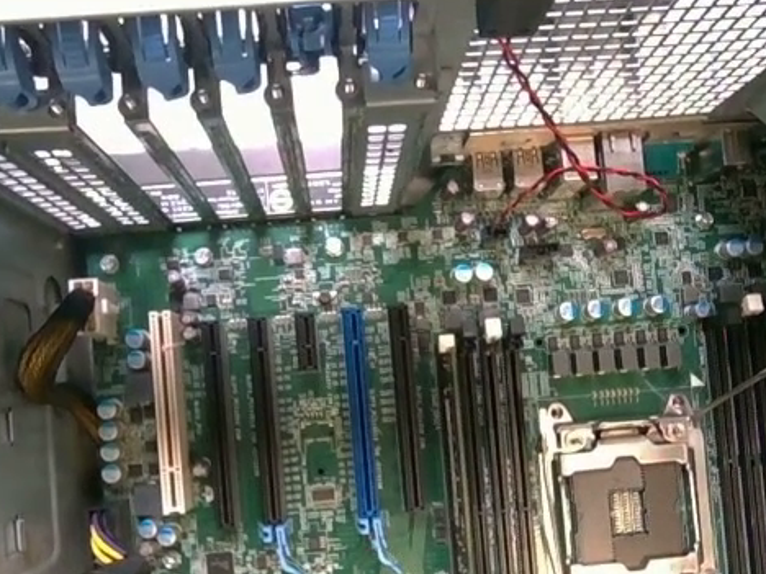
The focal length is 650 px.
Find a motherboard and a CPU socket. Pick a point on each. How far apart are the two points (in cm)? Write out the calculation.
Motherboard: at (428, 404), depth ≈ 28.7 cm
CPU socket: at (624, 481), depth ≈ 28.6 cm
Difference across the image ≈ 9.4 cm
Depth difference = 28.7 - 28.6 = 0.1 cm
Straight-line distance = √(difference across the image² + depth difference²) = √(9.4² + 0.1²) = 9.4 cm
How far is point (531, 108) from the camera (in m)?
0.241
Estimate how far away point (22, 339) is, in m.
0.240
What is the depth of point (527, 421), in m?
0.288
